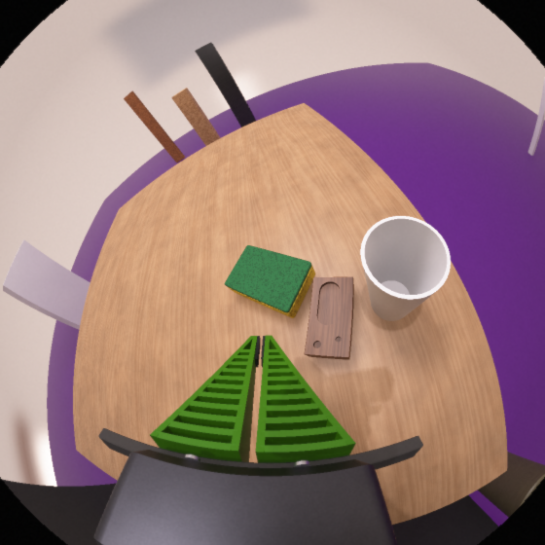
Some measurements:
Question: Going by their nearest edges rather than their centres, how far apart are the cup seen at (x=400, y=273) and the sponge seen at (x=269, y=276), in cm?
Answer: 8

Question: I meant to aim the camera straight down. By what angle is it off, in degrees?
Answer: 36

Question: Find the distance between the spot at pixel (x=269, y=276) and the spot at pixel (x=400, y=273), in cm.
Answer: 16

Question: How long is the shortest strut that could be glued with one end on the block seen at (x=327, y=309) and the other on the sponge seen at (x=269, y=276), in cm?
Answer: 1

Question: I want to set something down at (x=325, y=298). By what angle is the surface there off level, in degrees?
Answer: 1

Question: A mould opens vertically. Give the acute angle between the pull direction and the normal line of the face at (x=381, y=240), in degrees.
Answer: 84

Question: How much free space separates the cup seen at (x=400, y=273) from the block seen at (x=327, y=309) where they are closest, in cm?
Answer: 2

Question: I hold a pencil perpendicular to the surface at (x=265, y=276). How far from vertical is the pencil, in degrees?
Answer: 0

